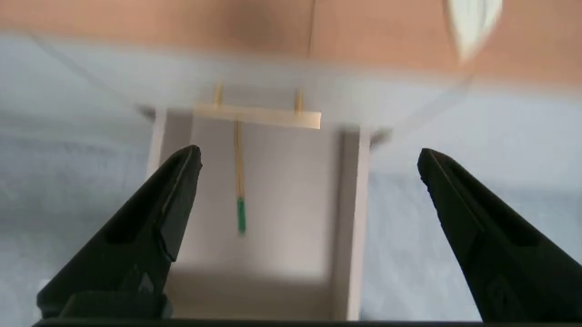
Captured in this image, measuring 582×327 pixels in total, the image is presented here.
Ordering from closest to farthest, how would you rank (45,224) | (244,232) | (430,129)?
(430,129)
(244,232)
(45,224)

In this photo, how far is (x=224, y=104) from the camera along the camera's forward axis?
364 mm

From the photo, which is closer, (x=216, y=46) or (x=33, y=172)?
(x=216, y=46)

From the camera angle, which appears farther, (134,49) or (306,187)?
(306,187)

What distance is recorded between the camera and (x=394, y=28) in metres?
0.256

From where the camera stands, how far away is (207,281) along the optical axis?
1.942ft

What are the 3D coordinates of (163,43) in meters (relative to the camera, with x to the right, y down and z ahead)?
(-0.102, -0.097, 0.239)

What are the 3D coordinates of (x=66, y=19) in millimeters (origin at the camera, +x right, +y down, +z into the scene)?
(-179, -115, 236)

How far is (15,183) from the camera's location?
3.198 ft

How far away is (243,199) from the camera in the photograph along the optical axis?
24.76 inches

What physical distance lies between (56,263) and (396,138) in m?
1.104

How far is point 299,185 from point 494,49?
0.439m

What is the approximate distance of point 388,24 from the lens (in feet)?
0.839

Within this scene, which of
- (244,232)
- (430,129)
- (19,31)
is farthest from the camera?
(244,232)

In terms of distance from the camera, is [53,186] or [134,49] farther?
[53,186]

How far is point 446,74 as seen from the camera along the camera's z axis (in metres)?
0.254

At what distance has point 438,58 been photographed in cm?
25.4

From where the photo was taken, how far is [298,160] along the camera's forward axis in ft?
2.125

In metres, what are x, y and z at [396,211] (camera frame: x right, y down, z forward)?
(0.361, 0.162, 1.003)

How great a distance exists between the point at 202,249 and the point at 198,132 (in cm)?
24.3

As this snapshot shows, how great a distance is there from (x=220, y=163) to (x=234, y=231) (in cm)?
14.7

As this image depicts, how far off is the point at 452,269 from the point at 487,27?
3.102 feet

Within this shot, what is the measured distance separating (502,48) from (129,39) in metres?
0.318
